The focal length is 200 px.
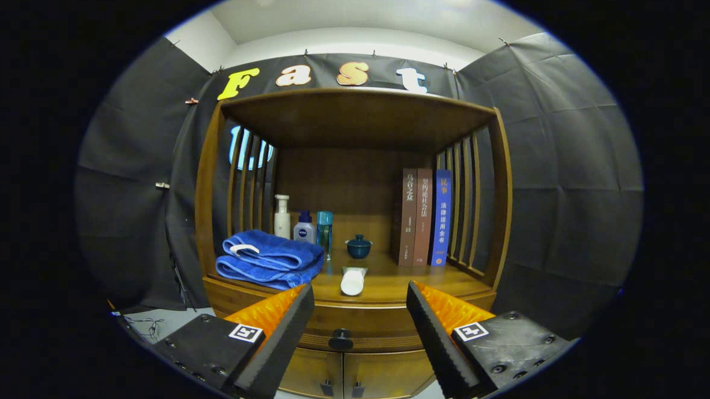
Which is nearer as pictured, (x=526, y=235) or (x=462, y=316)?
(x=462, y=316)

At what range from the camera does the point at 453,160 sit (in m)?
0.48

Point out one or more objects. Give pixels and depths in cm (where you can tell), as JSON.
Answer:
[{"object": "white pump bottle", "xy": [282, 216], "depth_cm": 47.9}, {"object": "see-through blue bottle", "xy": [324, 232]}, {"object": "bench", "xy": [392, 280], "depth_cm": 34.3}]

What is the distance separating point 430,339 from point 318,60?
152.1 cm

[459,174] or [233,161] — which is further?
[459,174]

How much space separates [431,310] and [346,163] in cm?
56.7

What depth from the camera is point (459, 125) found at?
35.2 cm

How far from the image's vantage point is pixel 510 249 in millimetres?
645

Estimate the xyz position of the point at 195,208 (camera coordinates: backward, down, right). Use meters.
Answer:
(-0.259, 0.015, -0.277)

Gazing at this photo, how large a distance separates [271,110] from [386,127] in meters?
0.26

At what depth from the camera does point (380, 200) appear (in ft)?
1.98

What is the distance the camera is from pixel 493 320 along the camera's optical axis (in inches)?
2.26

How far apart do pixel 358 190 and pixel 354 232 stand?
150mm

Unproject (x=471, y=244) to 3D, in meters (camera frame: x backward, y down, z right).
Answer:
(-0.357, 0.109, 0.248)

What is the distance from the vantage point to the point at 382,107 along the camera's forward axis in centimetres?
32.2

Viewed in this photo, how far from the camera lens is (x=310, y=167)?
0.61 meters

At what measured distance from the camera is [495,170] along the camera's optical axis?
29.3 cm

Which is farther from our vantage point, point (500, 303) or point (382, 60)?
point (382, 60)
